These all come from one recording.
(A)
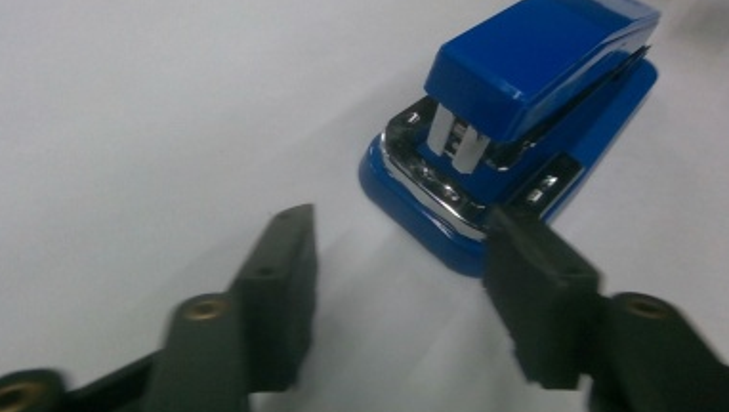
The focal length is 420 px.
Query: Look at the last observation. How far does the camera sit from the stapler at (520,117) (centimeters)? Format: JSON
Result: {"estimate_cm": 8.9}
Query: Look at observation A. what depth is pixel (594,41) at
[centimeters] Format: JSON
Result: {"estimate_cm": 10.2}
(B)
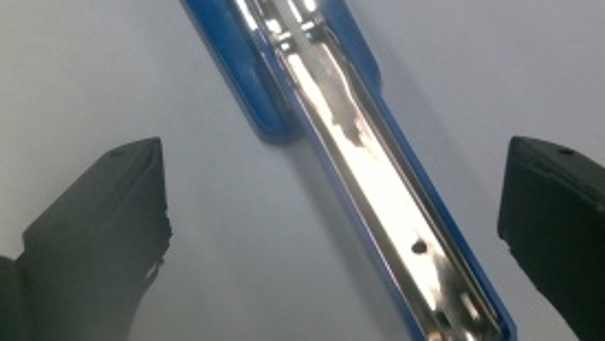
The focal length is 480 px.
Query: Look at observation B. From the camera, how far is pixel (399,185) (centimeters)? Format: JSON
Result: {"estimate_cm": 13.3}
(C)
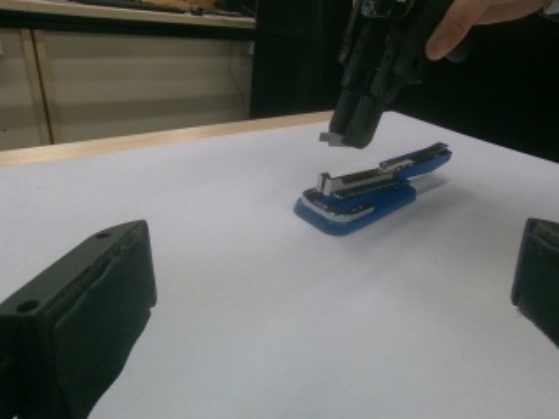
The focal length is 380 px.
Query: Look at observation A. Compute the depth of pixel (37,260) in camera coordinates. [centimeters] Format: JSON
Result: {"estimate_cm": 11.1}
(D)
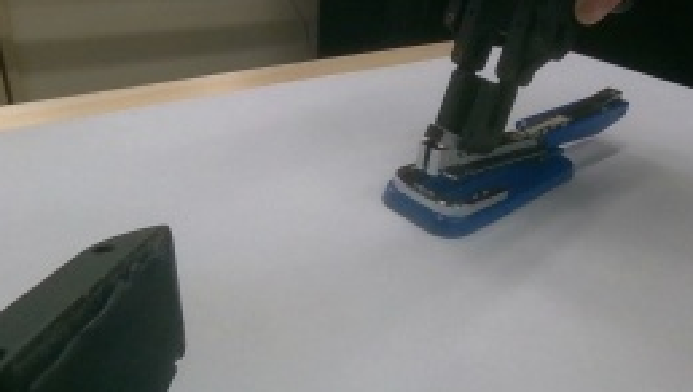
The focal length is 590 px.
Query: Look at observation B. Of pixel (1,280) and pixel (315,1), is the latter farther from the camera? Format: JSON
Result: {"estimate": true}
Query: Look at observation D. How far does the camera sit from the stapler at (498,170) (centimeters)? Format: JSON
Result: {"estimate_cm": 33.5}
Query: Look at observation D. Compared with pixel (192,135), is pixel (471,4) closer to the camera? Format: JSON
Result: {"estimate": true}
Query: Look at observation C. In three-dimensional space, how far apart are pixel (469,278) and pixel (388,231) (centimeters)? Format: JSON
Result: {"estimate_cm": 7.5}
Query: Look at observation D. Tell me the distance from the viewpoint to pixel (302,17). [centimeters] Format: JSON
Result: {"estimate_cm": 172.9}
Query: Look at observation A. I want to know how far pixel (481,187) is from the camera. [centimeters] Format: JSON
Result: {"estimate_cm": 11.7}
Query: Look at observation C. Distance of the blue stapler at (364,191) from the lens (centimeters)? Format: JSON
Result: {"estimate_cm": 33.5}
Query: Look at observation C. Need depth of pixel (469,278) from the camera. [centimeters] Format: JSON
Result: {"estimate_cm": 27.8}
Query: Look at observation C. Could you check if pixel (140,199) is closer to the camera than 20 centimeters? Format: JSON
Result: {"estimate": false}
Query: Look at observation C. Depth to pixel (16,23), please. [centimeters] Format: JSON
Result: {"estimate_cm": 104.9}
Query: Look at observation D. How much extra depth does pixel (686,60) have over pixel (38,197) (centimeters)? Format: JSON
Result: {"estimate_cm": 51.1}
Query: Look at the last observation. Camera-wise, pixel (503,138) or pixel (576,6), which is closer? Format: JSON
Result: {"estimate": "pixel (576,6)"}
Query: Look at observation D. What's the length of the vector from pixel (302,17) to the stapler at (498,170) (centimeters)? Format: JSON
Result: {"estimate_cm": 149.9}
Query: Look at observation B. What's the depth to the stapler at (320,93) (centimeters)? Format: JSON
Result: {"estimate_cm": 14.1}
